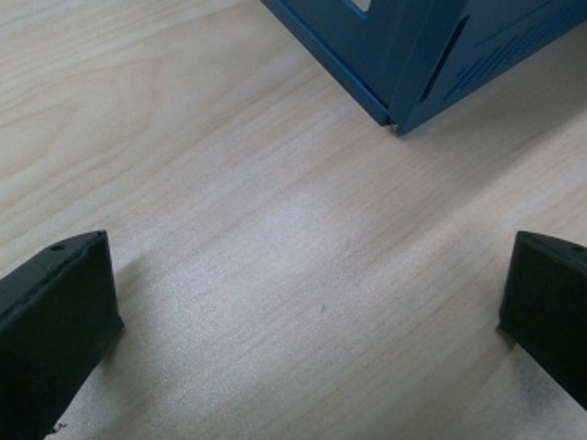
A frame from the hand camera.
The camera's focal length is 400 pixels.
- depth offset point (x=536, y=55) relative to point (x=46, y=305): 77 millimetres
